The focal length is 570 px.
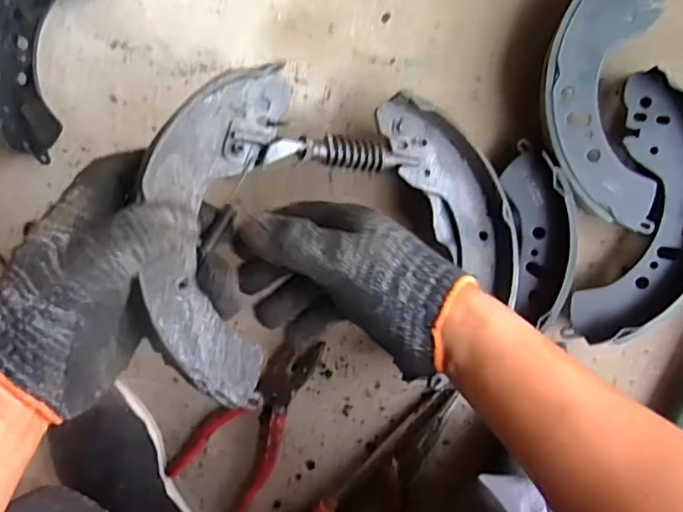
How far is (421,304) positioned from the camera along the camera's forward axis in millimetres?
314

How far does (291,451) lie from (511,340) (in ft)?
1.002

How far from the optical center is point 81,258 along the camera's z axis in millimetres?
285

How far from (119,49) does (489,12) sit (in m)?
0.314

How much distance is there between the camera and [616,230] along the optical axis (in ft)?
1.447

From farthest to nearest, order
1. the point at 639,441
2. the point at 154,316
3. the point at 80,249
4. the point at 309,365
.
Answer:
the point at 309,365, the point at 154,316, the point at 80,249, the point at 639,441

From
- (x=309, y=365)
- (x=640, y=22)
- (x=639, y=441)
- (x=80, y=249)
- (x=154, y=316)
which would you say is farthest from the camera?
(x=309, y=365)

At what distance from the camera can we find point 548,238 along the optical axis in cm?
43.2

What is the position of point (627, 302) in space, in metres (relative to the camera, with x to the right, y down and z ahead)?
(0.223, 0.036, 0.426)

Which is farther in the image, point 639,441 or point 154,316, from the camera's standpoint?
point 154,316

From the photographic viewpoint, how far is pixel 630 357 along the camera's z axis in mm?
454

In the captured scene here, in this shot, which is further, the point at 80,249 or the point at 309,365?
the point at 309,365

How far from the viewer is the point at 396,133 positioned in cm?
42.0

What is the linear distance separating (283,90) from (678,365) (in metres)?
0.373

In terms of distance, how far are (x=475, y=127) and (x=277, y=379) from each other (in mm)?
274

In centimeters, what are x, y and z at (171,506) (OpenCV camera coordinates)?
(-14.9, 22.5, 53.2)

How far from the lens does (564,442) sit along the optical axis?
0.914 feet

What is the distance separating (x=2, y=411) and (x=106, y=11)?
1.196ft

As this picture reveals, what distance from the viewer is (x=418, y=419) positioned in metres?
0.495

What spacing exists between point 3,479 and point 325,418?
0.918ft

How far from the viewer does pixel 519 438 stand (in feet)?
0.979

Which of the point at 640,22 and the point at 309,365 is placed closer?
the point at 640,22

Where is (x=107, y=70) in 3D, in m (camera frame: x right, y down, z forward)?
(-0.199, -0.161, 0.520)
